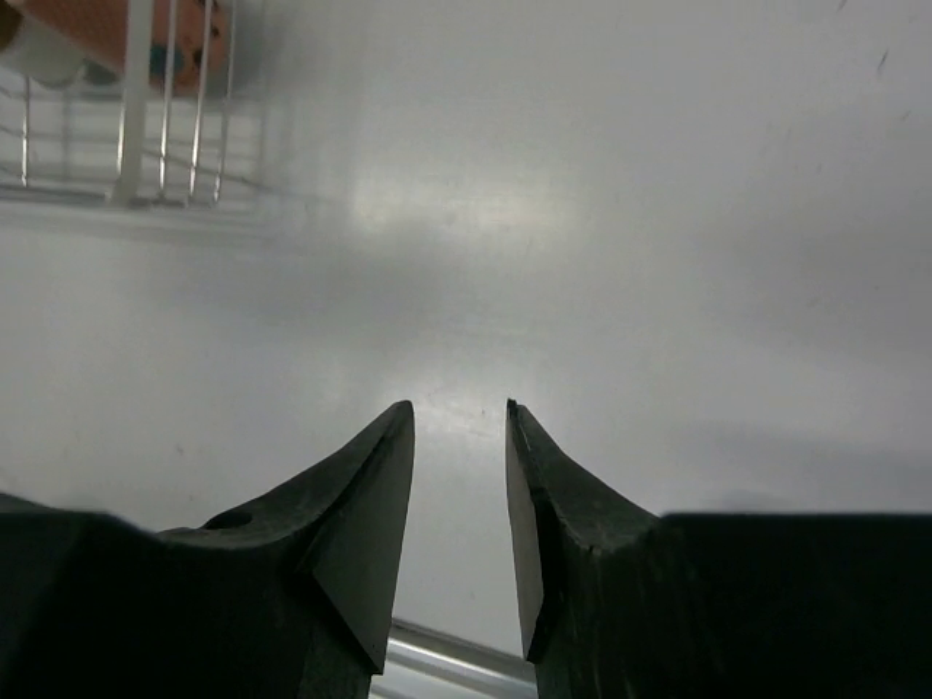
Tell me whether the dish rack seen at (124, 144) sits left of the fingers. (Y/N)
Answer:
Y
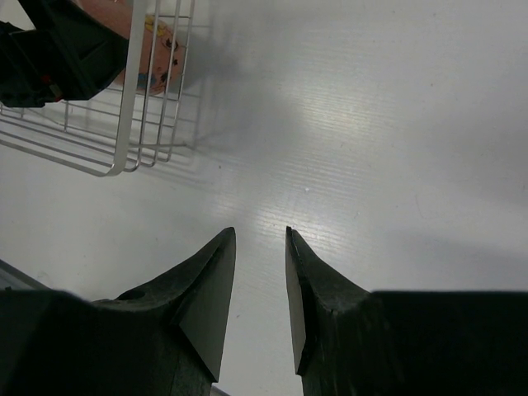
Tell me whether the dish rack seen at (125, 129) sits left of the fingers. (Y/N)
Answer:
Y
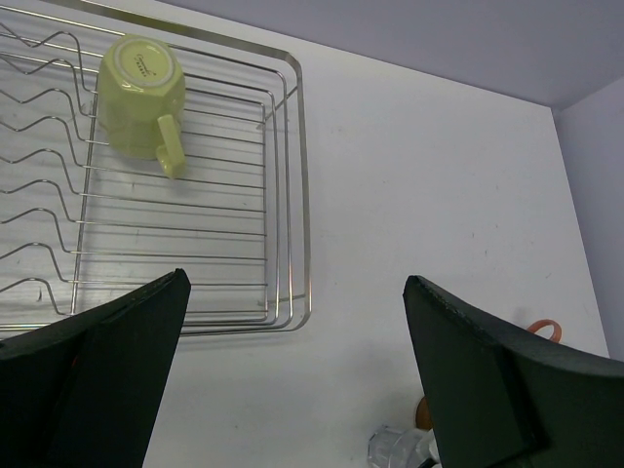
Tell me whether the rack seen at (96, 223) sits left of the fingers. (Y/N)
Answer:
Y
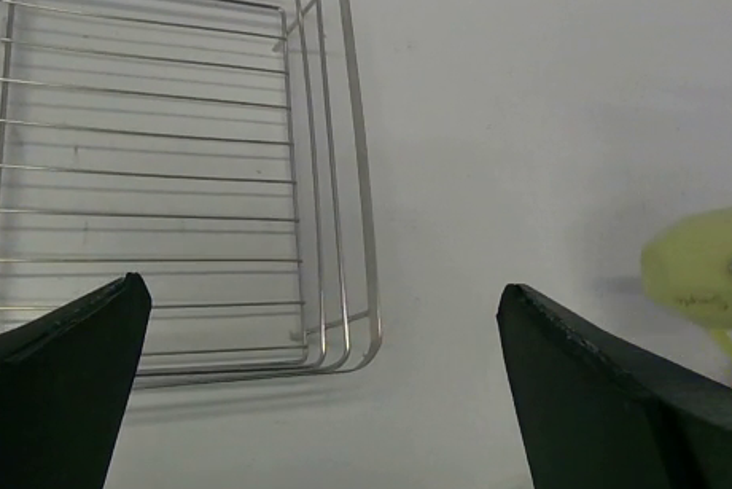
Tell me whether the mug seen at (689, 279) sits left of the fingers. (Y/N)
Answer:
N
